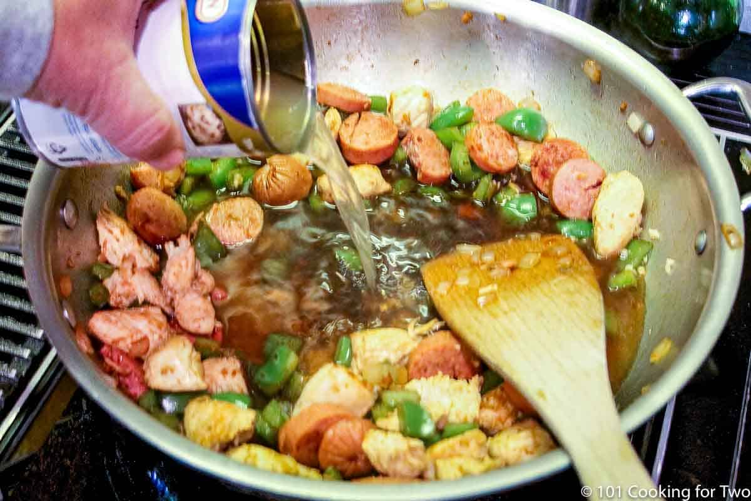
[request] Distance of the green bell pepper piece at (524,124) from the lens? In centimeters, please. Digits only.
[reply] 52.4
[request] need distance the chicken chunk at (188,287) to the green bell pepper piece at (524,124)
In centimeters, please. Digits only.
[reply] 19.6
[request] Could you estimate how far the browned sausage slice at (442,358) is from the camera? In centimeters, please. Digits only.
[reply] 44.2
[request] Looking at this photo, is the spot at pixel (217,9) farther from the camera than the chicken chunk at (188,287)? (yes/no)
[reply] no
[request] Need to know if the spot at pixel (17,302) is further from the camera than the spot at pixel (442,75). (yes/no)
[reply] no
